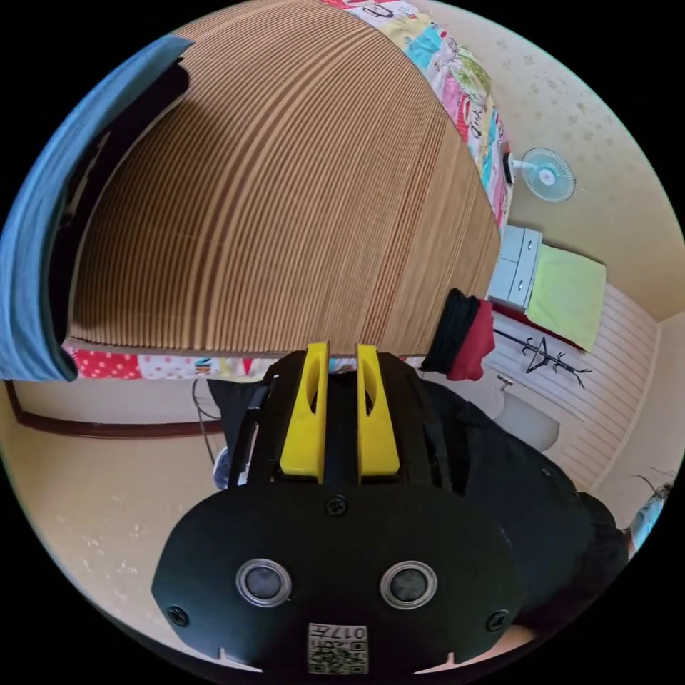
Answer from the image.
sensor-to-pixel (180, 277) distance: 17 centimeters
pixel (220, 335) depth estimate: 22 centimeters
spatial distance pixel (183, 369) to pixel (422, 225): 55 centimeters
pixel (422, 225) distance to camera: 41 centimeters
dist pixel (289, 333) to pixel (220, 335): 10 centimeters
viewer distance to pixel (183, 369): 21 centimeters
larger camera distance pixel (519, 308) or pixel (223, 253): pixel (519, 308)
